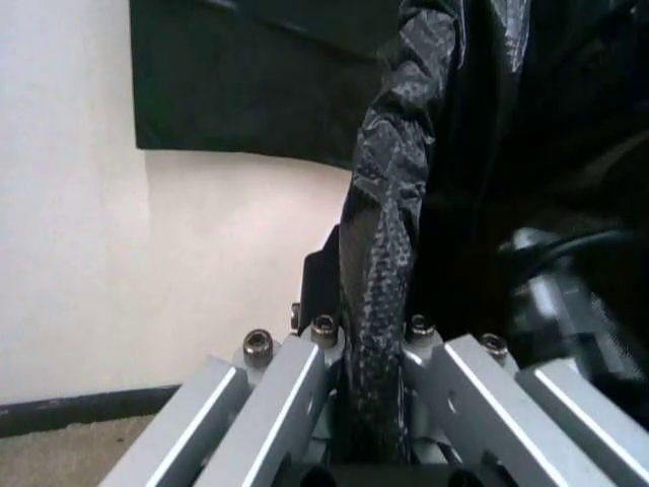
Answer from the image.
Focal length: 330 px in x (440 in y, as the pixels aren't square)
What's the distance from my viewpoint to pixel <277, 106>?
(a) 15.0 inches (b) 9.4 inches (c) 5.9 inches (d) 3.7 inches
(a) 15.0 inches
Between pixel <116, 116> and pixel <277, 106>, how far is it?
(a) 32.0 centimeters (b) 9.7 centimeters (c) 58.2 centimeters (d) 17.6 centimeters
(d) 17.6 centimeters
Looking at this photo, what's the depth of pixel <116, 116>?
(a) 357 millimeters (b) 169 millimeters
(a) 357 millimeters
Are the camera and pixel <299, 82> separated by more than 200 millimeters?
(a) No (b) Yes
(b) Yes
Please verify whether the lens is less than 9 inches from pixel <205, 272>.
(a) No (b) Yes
(a) No
